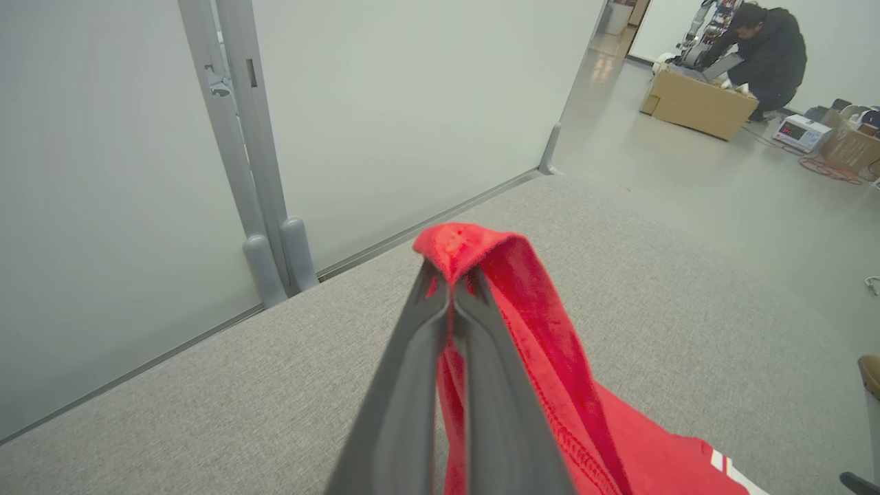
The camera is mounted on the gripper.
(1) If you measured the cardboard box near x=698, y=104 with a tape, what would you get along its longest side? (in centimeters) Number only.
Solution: 60.9
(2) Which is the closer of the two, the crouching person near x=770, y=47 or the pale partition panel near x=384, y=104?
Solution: pale partition panel
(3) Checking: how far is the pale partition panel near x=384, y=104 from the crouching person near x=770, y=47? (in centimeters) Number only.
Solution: 317.9
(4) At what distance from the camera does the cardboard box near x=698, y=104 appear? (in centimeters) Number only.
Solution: 213.5
